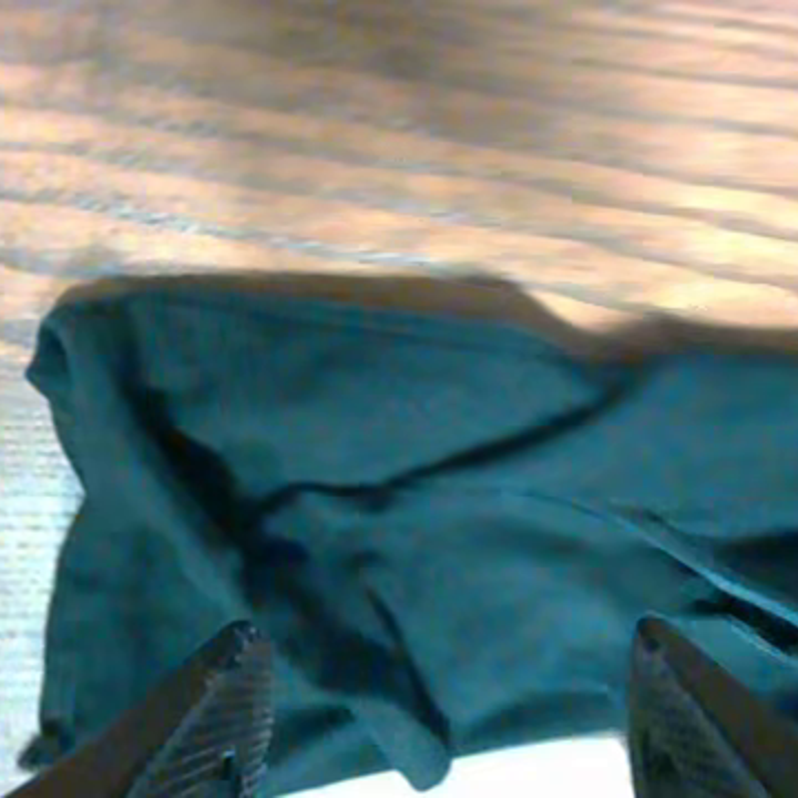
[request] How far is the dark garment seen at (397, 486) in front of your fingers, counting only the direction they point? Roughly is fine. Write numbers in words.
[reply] Ninety-five millimetres.
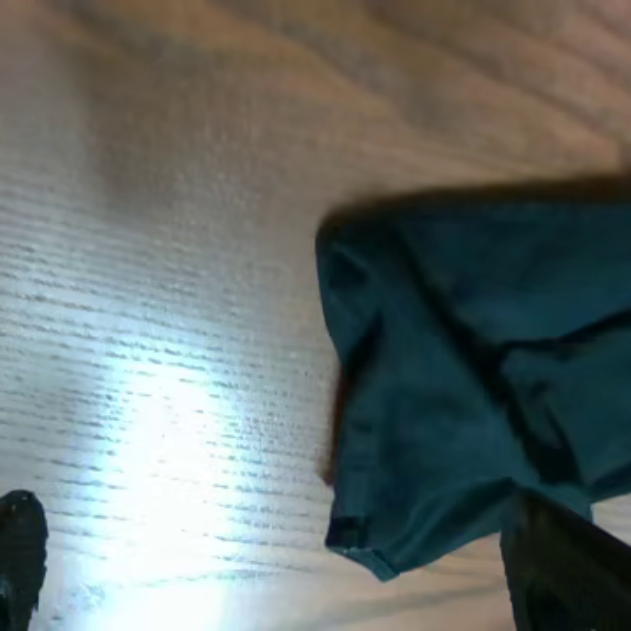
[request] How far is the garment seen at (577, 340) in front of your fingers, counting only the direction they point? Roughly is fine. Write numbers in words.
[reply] One hundred six millimetres.
